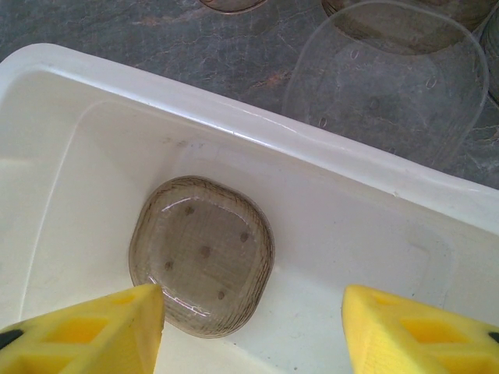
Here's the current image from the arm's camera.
How much reach is still needed along the approach axis to get level with the bin seen at [164, 87]?
A) 0.035 m B) 0.070 m
B)
The bin seen at [164, 87] — left of the gripper or not?
A) Yes B) No
A)
